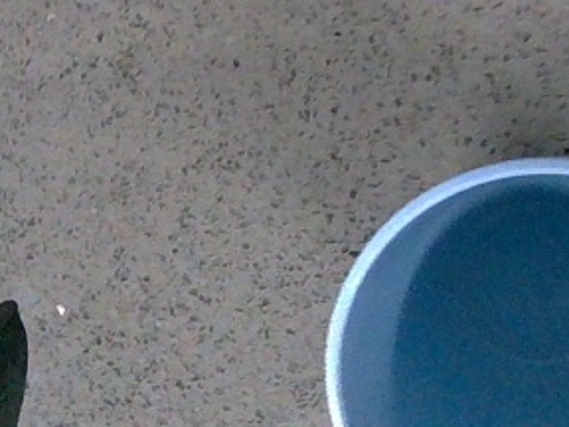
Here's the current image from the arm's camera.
Camera distance of the spot at (38,113) (m)? Answer: 0.281 m
I want to know how far the spot at (26,68) is from the camera. Measure in m. Answer: 0.282 m
Camera distance of the spot at (222,44) (m)? Answer: 0.261 m
Tell me the distance from the viewpoint to the spot at (481,317). Measure in m. Answer: 0.238 m
Using depth, how far is the spot at (332,188) from the spot at (38,113) (m)? Answer: 0.112 m
